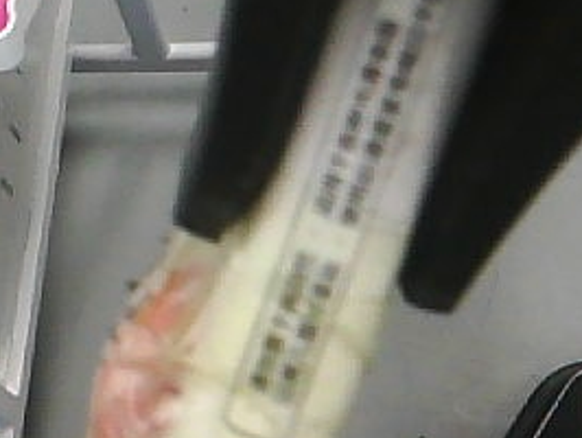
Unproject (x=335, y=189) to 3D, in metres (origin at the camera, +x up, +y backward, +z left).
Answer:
(0.002, -0.093, -0.004)

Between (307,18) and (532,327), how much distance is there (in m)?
1.02

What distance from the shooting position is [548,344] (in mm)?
1065

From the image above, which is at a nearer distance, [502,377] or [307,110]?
[307,110]

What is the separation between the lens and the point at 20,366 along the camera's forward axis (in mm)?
675

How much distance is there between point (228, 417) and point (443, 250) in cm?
2.4

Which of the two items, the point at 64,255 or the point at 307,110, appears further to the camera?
the point at 64,255

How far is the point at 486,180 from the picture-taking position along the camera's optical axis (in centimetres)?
9.5

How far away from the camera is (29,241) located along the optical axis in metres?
0.70

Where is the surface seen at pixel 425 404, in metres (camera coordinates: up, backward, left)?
(-0.178, -1.052, -0.128)

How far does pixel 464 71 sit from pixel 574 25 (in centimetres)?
1.0

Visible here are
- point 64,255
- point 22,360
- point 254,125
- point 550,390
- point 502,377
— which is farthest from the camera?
point 64,255

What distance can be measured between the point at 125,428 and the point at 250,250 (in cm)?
2.2

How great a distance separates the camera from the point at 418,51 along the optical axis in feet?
0.30

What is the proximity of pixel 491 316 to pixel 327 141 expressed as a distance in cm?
101.1

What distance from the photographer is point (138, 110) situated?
1214 millimetres

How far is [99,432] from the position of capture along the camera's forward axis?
10.6 centimetres

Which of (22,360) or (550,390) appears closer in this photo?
(22,360)

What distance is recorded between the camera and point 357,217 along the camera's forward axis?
0.09 meters

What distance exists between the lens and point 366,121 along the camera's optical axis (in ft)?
0.30

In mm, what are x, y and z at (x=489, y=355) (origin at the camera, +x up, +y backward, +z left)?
(-132, -1065, -188)

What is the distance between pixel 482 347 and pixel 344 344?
996 millimetres

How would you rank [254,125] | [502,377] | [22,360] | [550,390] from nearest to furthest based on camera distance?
[254,125]
[22,360]
[550,390]
[502,377]
